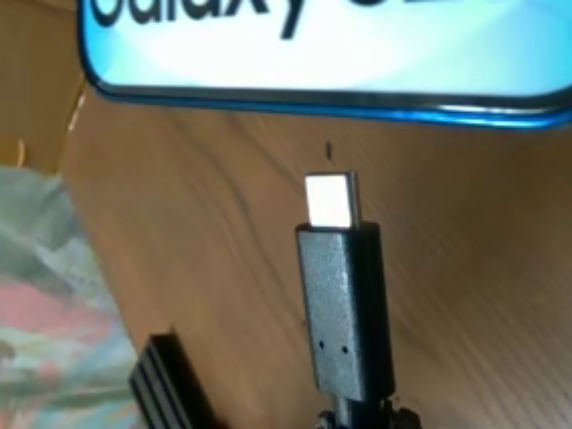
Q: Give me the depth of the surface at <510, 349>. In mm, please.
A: 326
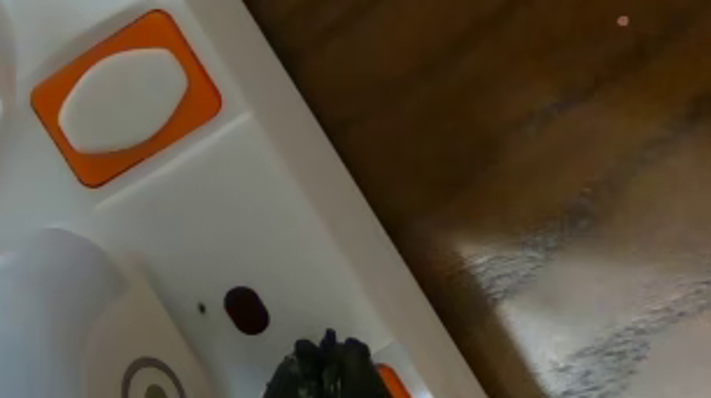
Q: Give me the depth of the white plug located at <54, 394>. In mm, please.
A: 80
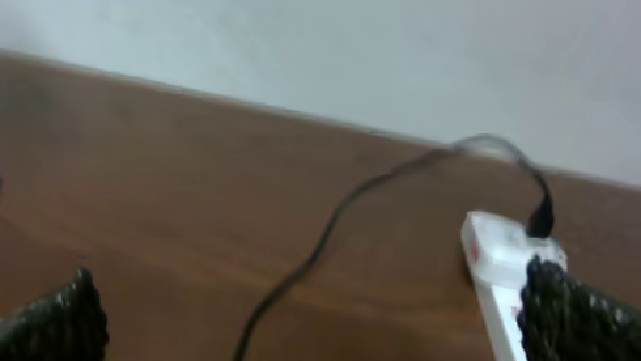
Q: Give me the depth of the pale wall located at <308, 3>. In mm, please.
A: 553
